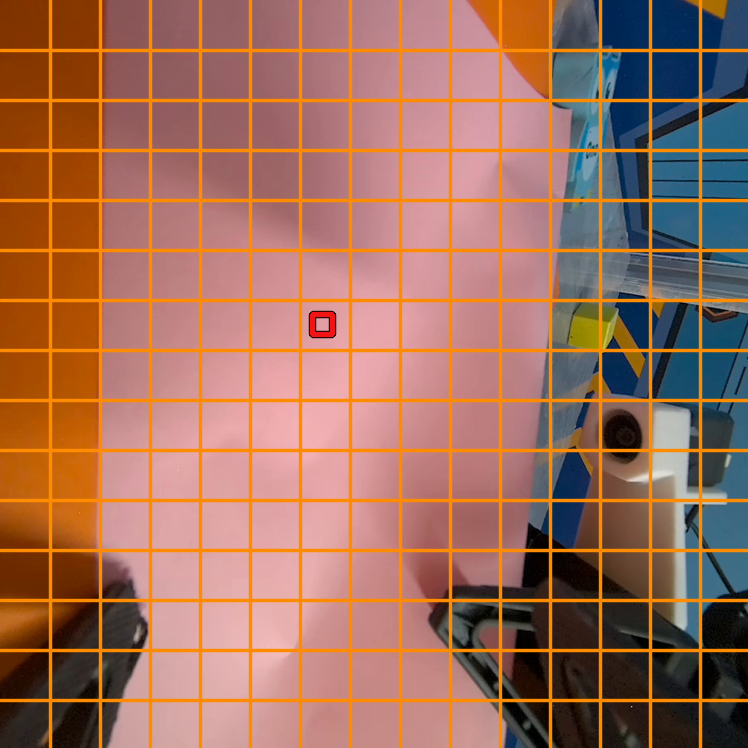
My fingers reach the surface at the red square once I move four millimetres to the left, forty-eight millimetres up and forty millimetres forward.
